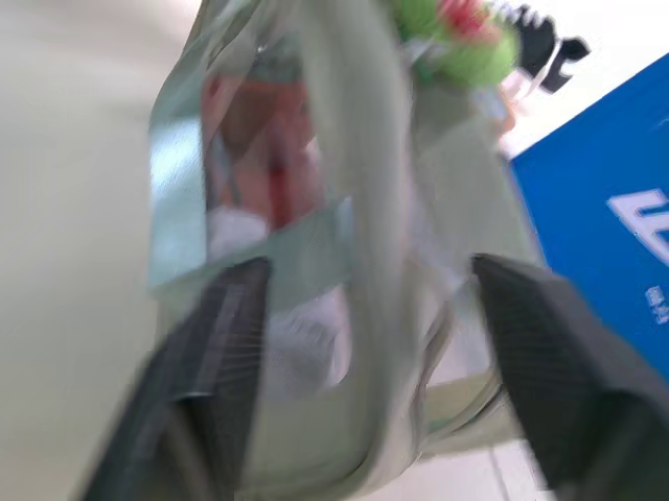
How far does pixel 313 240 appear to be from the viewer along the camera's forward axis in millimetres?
108

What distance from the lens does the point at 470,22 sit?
136mm

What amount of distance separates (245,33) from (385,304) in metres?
0.142

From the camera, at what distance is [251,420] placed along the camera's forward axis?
78 mm

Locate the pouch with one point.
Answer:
[355,240]

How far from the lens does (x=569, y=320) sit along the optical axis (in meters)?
0.067

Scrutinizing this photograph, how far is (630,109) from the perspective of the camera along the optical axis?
1.176ft

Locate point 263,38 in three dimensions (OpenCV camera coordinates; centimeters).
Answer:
(-2.8, -9.2, 17.8)

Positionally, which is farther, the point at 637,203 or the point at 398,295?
the point at 637,203

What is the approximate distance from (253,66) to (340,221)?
0.390ft

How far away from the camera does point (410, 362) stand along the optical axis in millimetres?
96

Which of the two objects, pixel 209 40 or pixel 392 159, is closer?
pixel 392 159

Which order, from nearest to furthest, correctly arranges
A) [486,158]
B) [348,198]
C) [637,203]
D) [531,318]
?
1. [531,318]
2. [348,198]
3. [486,158]
4. [637,203]

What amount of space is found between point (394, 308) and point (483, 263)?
25 millimetres

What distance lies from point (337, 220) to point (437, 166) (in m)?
0.058

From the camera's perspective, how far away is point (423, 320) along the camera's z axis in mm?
107

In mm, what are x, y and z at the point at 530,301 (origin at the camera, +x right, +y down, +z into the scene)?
(37, 9, 75)

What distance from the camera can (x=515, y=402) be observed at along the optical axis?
3.10 inches
